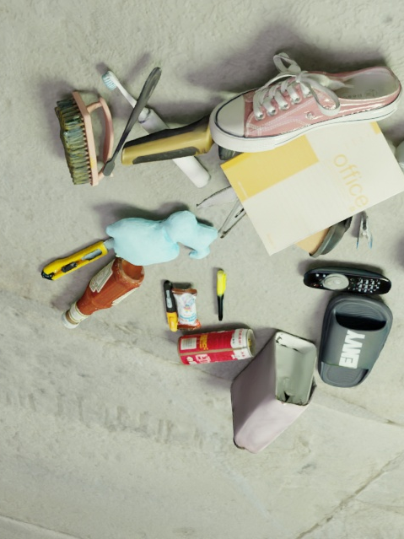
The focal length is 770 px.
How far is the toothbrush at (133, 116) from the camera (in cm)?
104.3
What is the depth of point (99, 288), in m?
1.298
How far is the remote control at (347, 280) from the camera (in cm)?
122.3
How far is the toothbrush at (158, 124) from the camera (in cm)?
107.0
